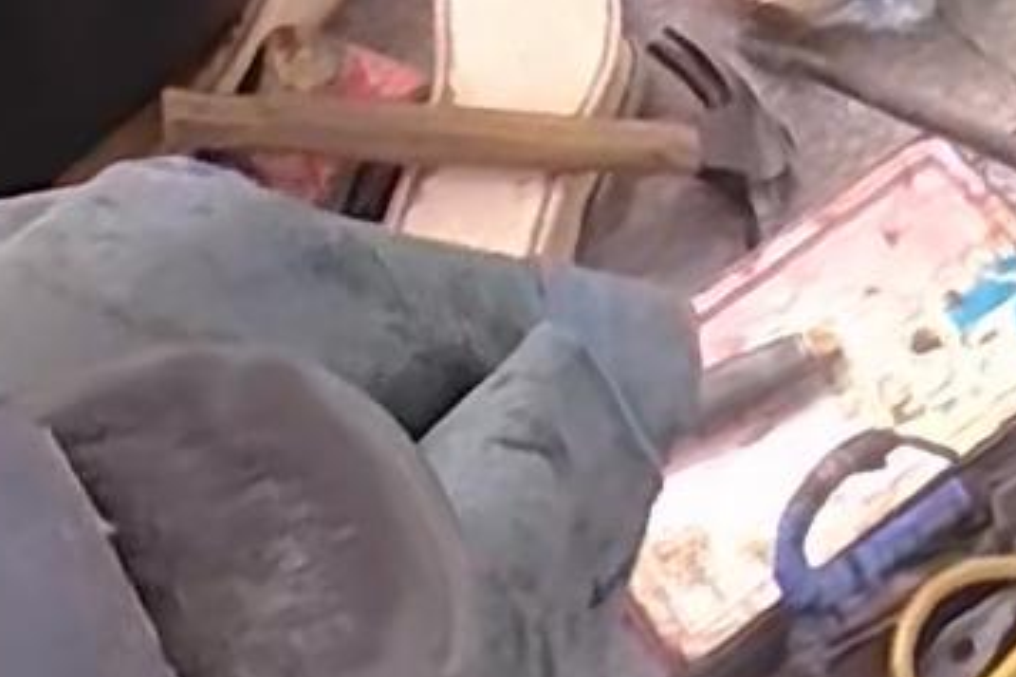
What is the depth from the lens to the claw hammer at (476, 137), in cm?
73.8
